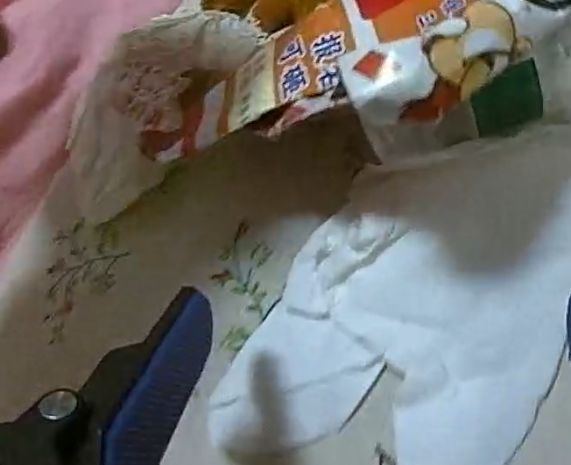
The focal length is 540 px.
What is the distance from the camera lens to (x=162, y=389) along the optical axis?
97 millimetres

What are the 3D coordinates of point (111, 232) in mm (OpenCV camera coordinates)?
(-70, 2, 208)

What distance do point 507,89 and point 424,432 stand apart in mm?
89

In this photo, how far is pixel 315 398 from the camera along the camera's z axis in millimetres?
142

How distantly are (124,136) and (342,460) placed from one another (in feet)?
0.446

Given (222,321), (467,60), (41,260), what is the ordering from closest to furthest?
(467,60), (222,321), (41,260)

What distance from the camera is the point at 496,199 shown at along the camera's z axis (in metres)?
0.138

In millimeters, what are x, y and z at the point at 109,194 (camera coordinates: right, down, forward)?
(-69, -13, 202)

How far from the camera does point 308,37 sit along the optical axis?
0.139m

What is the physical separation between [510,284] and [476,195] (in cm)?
2.6

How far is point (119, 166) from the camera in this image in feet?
0.645

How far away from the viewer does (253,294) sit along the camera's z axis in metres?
0.167

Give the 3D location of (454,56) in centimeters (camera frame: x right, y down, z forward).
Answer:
(3.1, -3.2, 9.2)

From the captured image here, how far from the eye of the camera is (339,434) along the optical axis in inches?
5.28

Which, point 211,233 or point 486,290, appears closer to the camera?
point 486,290

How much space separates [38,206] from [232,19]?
12.6cm

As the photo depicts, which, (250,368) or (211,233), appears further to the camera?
(211,233)

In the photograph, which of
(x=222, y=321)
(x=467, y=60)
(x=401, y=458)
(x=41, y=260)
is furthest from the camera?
(x=41, y=260)

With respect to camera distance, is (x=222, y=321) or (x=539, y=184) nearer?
(x=539, y=184)

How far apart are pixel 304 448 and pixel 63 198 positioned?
16.1 centimetres

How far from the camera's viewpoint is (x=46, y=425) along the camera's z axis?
0.254ft

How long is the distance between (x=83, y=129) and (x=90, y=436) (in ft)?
0.520

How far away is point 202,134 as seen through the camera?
160mm
